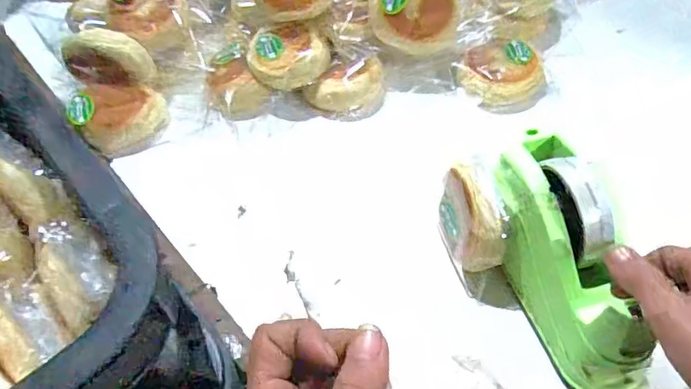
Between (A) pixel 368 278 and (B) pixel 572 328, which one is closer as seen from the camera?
(B) pixel 572 328

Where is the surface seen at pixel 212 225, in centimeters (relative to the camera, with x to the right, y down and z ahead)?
(-13.2, 3.1, 53.0)

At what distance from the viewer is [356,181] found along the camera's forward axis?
552mm

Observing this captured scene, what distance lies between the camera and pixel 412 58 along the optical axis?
0.60 meters

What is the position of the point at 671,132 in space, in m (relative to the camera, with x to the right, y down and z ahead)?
(0.352, -0.066, 0.576)

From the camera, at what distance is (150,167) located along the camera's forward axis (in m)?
0.57

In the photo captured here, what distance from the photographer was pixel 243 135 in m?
0.60

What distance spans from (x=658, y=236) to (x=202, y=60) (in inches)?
20.20

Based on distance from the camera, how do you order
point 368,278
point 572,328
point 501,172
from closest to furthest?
1. point 572,328
2. point 501,172
3. point 368,278

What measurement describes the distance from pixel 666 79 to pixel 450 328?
416mm

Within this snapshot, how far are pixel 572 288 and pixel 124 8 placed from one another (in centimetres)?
53.6

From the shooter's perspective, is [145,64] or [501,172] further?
[145,64]

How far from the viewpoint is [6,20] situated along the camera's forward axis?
73.8 cm

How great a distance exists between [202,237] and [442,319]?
0.788 feet

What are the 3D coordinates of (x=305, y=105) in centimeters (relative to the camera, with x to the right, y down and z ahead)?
(-4.6, -10.2, 60.9)

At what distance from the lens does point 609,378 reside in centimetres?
39.1

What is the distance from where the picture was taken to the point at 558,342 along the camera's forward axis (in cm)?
41.6

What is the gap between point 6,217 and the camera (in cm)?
29.6

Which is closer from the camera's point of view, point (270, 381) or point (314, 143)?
point (270, 381)

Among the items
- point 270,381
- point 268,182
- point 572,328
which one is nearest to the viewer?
point 270,381

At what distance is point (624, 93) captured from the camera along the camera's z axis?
0.61 meters

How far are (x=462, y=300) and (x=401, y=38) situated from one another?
0.30 meters
